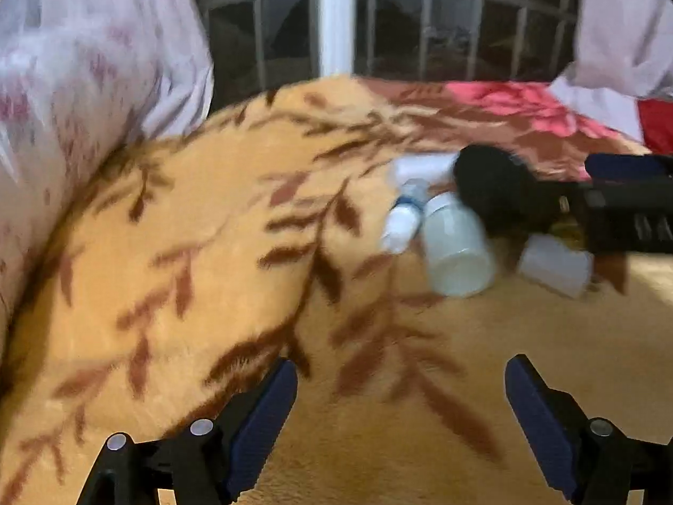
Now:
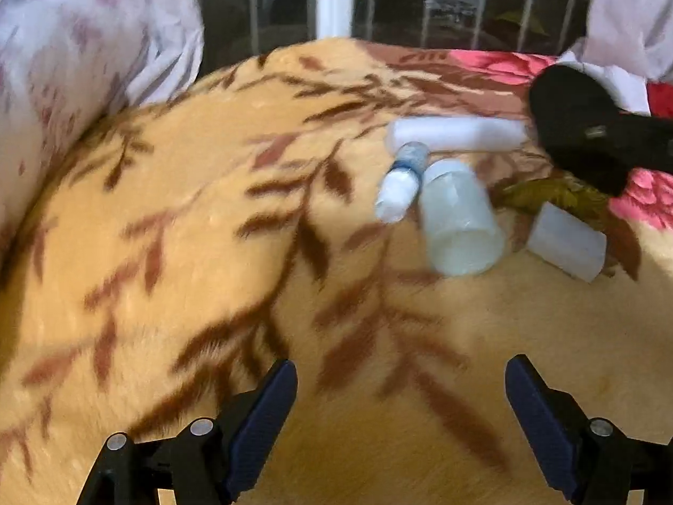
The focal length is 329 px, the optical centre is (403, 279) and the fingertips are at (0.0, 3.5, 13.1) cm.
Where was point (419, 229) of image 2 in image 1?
[421, 258]
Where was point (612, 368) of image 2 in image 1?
[605, 375]
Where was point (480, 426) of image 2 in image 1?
[481, 428]
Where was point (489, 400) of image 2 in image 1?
[489, 404]
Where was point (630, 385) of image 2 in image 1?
[624, 392]
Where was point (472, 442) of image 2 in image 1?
[473, 443]
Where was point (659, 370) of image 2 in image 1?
[652, 376]
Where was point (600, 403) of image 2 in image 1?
[592, 406]
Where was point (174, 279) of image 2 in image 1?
[203, 304]
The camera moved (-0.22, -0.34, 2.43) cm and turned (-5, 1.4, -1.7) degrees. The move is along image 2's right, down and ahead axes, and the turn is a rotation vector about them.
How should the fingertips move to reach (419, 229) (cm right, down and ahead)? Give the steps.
Match in image 1: (421, 258)
Lens distortion: small
With the camera's turn undone = (421, 258) rotated by (5, -1.4, 1.7) degrees = (414, 229)
Shift in x = 414 − 419 = -5 px, too small to triangulate
Depth by eye ≈ 19.8 cm
Right of the camera = (x − centre x) × depth / focal length = (419 − 403) × 19.8 / 329 = 1.0 cm
Down from the camera = (y − centre y) × depth / focal length = (229 − 279) × 19.8 / 329 = -3.0 cm
From the fingertips = (right, down, depth) − fingertips = (1.0, -3.0, 19.8) − (0.0, 3.5, 13.1) = (1.0, -6.5, 6.7) cm
Would the fingertips close on that exact spot? no
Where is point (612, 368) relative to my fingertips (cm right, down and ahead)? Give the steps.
Match in image 1: (605, 375)
Lens distortion: too large to triangulate
Depth by eye ≈ 14.3 cm
Right of the camera ≈ 11.0 cm
Down from the camera ≈ 4.7 cm
From the fingertips = (right, down, depth) − fingertips = (11.0, 4.7, 14.3) − (0.0, 3.5, 13.1) = (11.0, 1.2, 1.2) cm
Would the fingertips close on that exact spot? no
